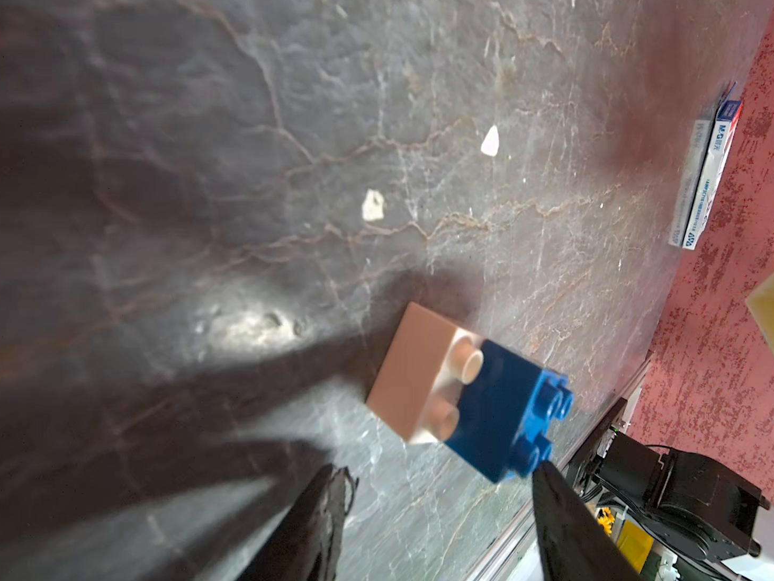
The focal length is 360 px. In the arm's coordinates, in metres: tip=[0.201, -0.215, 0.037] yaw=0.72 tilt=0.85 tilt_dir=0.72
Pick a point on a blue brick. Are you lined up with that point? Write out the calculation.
Blue brick: pixel (505, 408)
Where the gripper would land if lowered straight down: (373, 425)
Offset right in the image: about 0.020 m
Offset up in the image: about 0.013 m
Image right, in the arm's axes = (cos(yaw), sin(yaw)) = (cos(0.72), sin(0.72)) = (0.752, 0.659)
Image up, in the arm's axes = (-sin(yaw), cos(yaw)) = (-0.659, 0.752)
Move = offset right * image right + offset up * image up = 0.020 * (0.752, 0.659) + 0.013 * (-0.659, 0.752) = (0.006, 0.023) m
Goal = tip + move = (0.201, -0.215) + (0.006, 0.023) = (0.207, -0.192) m
Distance to move = sqrt(0.006^2 + 0.023^2) = 0.024 m
Lined up (within 0.02 m)? 0.024 >= 0.02, so no
